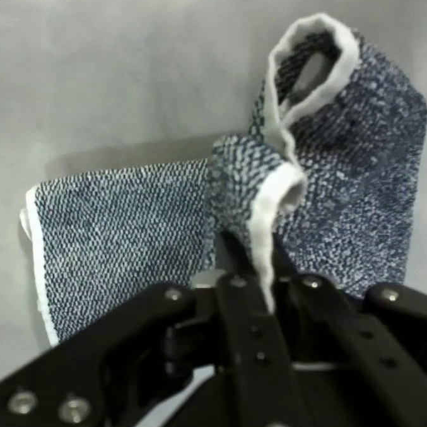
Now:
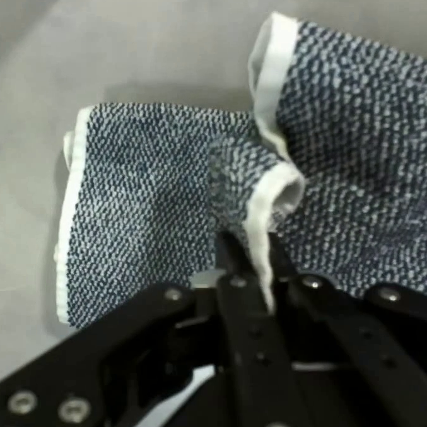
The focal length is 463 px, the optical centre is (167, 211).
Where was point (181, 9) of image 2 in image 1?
[66, 66]
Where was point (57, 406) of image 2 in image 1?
on the gripper
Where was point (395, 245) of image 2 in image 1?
hidden
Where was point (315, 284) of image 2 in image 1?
on the gripper
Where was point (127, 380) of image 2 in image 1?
on the gripper
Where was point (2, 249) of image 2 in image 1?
out of view
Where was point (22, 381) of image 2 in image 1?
on the gripper
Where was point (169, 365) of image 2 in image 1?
on the gripper
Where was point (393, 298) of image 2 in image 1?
on the gripper
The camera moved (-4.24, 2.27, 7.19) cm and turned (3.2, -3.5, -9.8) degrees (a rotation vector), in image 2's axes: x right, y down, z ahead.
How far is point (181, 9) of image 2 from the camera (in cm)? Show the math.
Same point in image 1: (66, 66)
Lens distortion: small
Corrected for the turn = (66, 66) rotated by (-3.2, 3.5, 9.8) degrees = (120, 83)
Shift in y = 83 − 9 = 74 px
Pixels from centre = 83 − 211 = -128 px
Depth = (focal length × move down − pixels from centre × move ahead) ÷ shift = (463 × 2.27 − (-128) × 7.19) ÷ 74 = (1051.01 − (-920.32)) ÷ 74 = 1971.33 ÷ 74 = 26.6 cm
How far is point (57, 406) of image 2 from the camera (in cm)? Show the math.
Same point in image 1: it moves with the camera, so can't triangulate
Depth ≈ 8.4 cm
